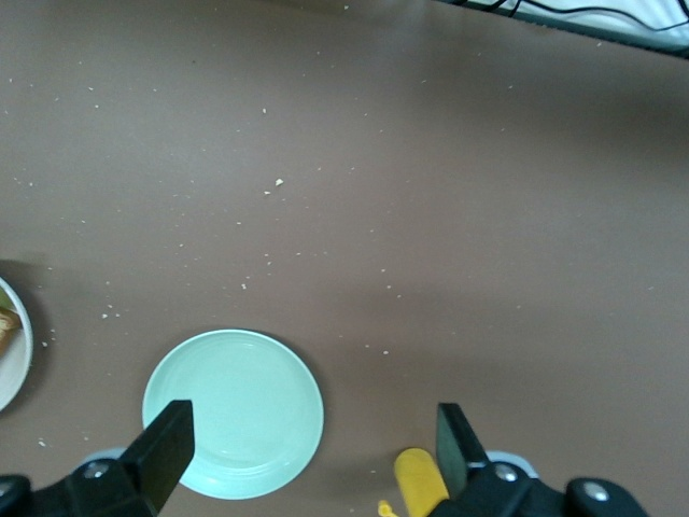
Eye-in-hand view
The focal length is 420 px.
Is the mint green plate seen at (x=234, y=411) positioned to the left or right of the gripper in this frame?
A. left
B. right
A
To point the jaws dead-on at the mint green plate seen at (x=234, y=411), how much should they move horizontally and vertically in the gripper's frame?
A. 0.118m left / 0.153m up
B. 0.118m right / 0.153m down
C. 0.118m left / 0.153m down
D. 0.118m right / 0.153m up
C
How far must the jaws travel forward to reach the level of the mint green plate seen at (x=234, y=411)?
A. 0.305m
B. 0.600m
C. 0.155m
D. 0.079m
A
